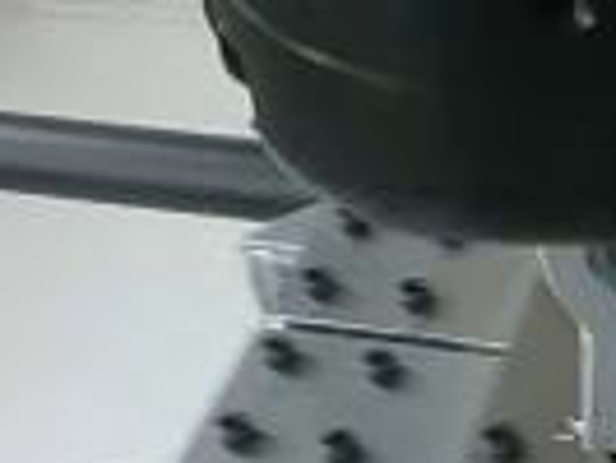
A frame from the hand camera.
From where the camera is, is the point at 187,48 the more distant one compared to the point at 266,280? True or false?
true
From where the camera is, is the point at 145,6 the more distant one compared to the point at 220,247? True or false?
true
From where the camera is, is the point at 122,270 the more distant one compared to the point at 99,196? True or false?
true
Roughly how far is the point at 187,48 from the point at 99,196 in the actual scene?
about 5 ft
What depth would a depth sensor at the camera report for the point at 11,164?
about 2 ft
